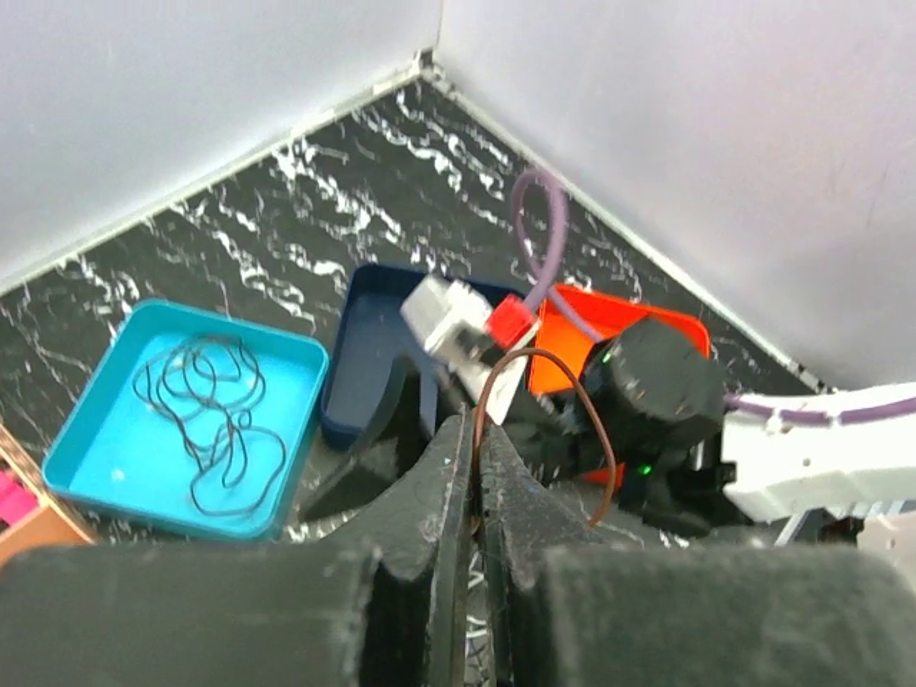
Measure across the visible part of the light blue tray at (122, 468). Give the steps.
Physical size: about 19.6 cm
Opposite edges: (157, 526), (214, 313)
Size in pixels = sqrt((214 - 157)^2 + (526 - 313)^2) = 220 px
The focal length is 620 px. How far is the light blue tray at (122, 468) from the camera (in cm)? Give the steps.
Distance = focal length * physical size / size in pixels = 620 * 19.6 / 220 = 55.2 cm
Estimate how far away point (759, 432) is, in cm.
35.2
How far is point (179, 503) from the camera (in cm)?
53.3
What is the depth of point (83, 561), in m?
0.033
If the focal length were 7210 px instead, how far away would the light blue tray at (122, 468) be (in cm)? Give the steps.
Distance = focal length * physical size / size in pixels = 7210 * 19.6 / 220 = 642.3 cm
